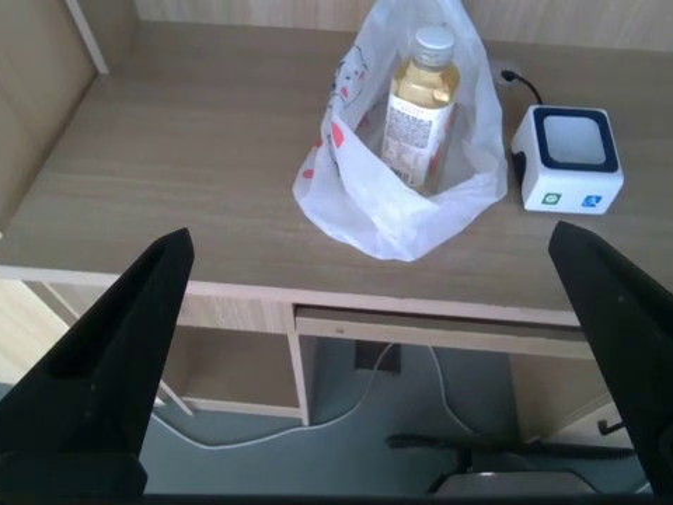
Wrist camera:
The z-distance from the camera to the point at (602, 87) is 0.659 m.
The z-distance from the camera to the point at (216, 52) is 0.677 m.
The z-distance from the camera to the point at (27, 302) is 0.617 m.
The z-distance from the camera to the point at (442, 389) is 1.107 m.
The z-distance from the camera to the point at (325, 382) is 1.105 m.
